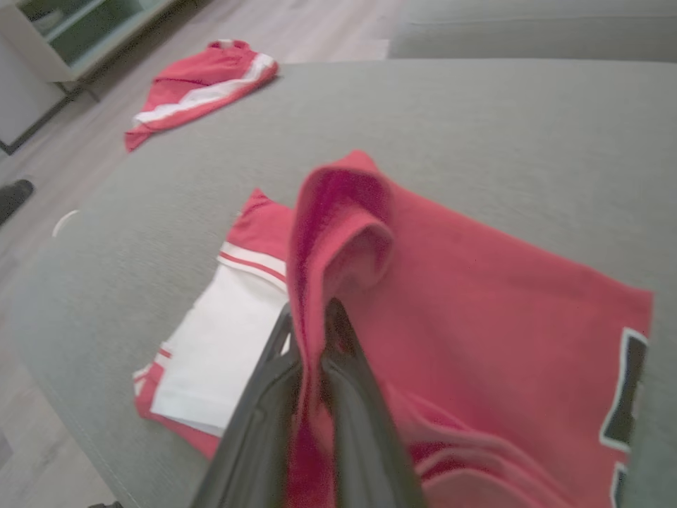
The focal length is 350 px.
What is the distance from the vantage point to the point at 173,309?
0.269 metres

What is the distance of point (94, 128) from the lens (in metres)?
1.568

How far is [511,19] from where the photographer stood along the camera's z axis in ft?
1.492

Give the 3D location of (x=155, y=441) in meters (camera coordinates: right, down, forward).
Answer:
(-0.126, 0.129, 0.219)

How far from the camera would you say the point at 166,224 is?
332 mm

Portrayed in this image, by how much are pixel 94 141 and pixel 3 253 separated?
616 mm

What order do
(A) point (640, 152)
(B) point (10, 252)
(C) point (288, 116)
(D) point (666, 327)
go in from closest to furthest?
(D) point (666, 327) < (A) point (640, 152) < (C) point (288, 116) < (B) point (10, 252)

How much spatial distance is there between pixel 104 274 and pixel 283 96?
0.918 feet

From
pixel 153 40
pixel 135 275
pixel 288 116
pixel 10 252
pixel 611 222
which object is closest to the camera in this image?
pixel 611 222

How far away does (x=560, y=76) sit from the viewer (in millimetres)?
301

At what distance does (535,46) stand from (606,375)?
444 mm

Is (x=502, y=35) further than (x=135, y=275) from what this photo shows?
Yes

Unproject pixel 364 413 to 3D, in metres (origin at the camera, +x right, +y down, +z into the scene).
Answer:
(0.005, 0.030, 0.064)

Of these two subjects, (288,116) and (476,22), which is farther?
(476,22)

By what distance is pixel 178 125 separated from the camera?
466 mm

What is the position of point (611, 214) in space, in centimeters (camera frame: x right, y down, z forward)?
(15.1, -2.2, 20.5)

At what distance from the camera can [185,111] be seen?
463mm

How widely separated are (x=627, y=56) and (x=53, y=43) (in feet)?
7.446

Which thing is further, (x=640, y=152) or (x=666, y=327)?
(x=640, y=152)

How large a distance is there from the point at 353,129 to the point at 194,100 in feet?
0.897

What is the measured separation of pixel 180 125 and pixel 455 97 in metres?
0.346

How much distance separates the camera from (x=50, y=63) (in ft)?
5.279

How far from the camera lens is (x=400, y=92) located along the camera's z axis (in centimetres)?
34.6
